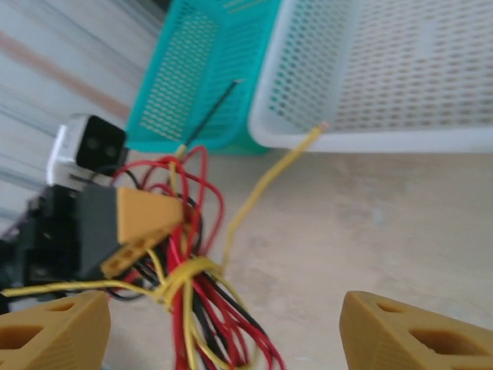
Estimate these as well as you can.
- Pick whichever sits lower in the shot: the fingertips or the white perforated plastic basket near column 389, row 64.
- the fingertips
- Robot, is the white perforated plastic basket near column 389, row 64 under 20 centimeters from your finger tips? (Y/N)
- N
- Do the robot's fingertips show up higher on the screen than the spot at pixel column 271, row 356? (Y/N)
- Y
